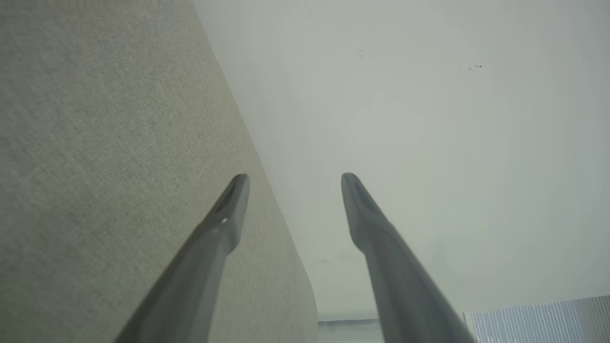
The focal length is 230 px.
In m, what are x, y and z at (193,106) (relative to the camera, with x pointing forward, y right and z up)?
(0.264, -0.126, 0.064)

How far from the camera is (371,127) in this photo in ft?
2.10

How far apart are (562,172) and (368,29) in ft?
2.49

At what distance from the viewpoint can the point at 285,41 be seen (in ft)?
1.75

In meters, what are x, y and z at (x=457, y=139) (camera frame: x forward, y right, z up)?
(0.650, 0.430, 0.066)

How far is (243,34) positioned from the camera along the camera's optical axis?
0.53m

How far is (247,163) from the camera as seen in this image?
38.3 cm

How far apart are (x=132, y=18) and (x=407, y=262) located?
0.895 ft

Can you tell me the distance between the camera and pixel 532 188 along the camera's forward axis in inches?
28.56

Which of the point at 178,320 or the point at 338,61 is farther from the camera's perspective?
the point at 338,61

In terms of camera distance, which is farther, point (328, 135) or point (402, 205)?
point (402, 205)

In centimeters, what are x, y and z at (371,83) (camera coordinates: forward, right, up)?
(57.9, 16.7, 19.7)

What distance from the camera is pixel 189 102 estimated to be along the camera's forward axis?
0.847 feet

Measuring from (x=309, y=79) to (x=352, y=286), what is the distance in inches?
36.28

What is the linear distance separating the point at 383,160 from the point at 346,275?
587 millimetres

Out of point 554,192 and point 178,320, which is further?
point 554,192

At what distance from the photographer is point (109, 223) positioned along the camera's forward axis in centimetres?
15.0

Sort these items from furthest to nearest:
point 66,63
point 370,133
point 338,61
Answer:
point 370,133 → point 338,61 → point 66,63

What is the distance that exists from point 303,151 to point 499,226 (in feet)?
2.51

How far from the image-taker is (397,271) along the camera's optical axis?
2.51 inches

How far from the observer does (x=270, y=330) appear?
1.100 ft

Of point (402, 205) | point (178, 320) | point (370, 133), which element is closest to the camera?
point (178, 320)

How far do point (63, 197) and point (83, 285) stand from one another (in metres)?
0.05
